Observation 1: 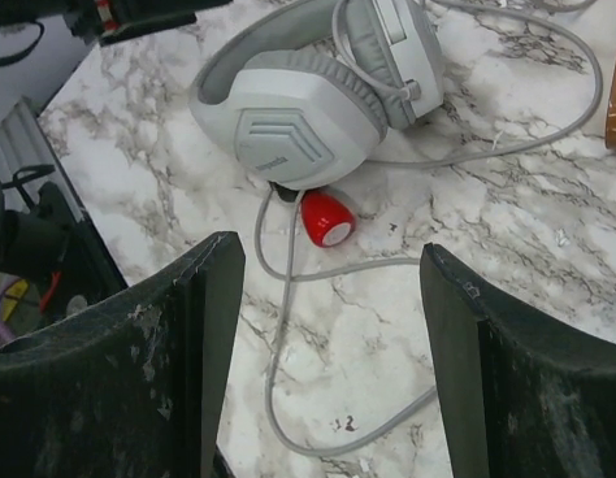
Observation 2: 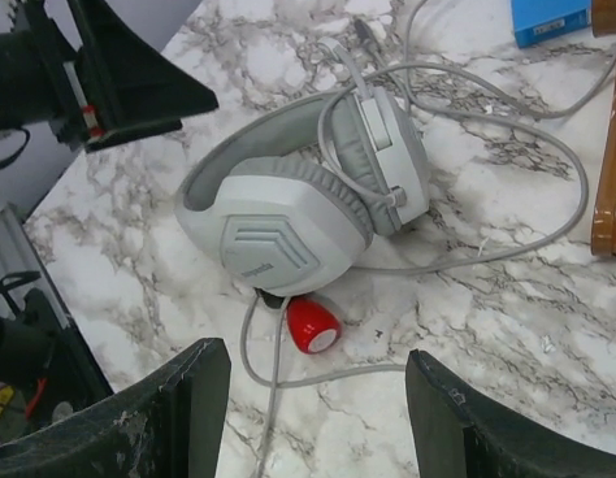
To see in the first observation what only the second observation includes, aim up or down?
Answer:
up
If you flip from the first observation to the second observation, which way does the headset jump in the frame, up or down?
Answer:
down
